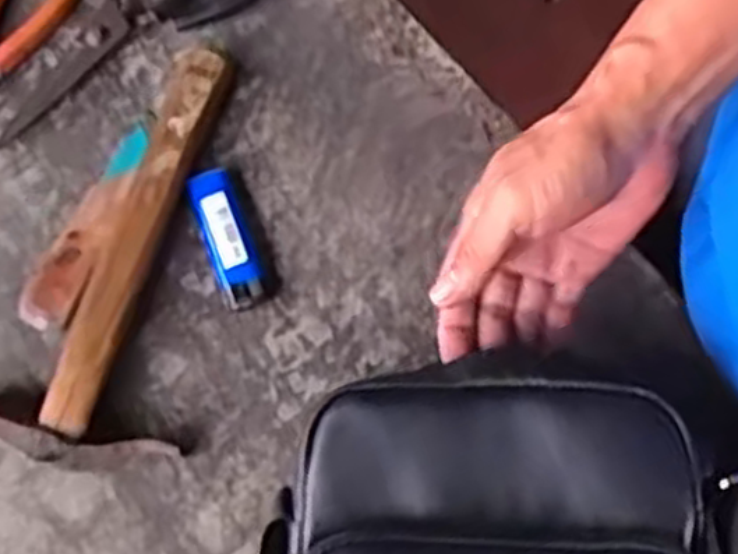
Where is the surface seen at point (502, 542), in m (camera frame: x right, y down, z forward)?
(0.059, 0.117, 0.454)

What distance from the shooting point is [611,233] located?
0.49 metres

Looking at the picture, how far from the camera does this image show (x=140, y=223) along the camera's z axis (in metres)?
0.56

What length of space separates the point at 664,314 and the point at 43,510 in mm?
345

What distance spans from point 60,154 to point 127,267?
89 mm

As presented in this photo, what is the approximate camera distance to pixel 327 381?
1.797ft

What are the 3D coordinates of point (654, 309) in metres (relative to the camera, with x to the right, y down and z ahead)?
(0.156, 0.017, 0.558)

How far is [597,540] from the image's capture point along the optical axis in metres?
0.46

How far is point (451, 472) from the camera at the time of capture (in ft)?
1.53

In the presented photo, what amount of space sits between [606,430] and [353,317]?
0.15m

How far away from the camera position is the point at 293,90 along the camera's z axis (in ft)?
1.96

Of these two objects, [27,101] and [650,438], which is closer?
[650,438]

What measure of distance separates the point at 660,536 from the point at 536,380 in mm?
88

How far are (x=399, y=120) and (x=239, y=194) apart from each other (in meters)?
0.10

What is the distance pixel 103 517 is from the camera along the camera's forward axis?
53.3cm

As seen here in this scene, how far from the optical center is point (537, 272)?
19.84 inches

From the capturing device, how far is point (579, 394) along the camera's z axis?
47.7cm

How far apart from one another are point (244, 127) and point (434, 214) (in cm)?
12.1

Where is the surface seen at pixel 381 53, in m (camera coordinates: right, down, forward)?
(0.008, -0.130, 0.602)
